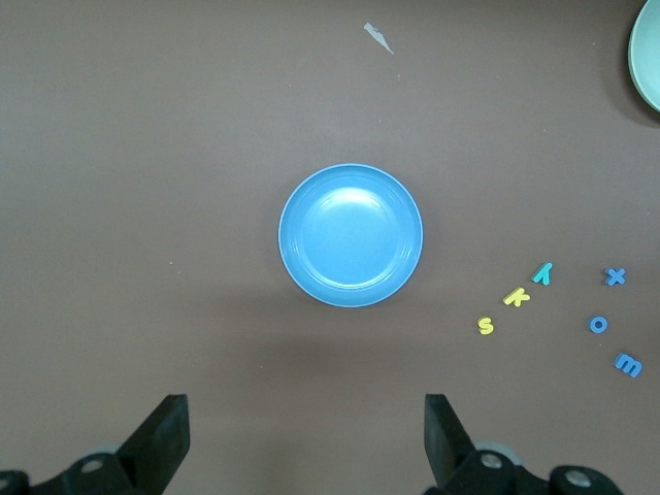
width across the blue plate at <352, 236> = 7.7 inches
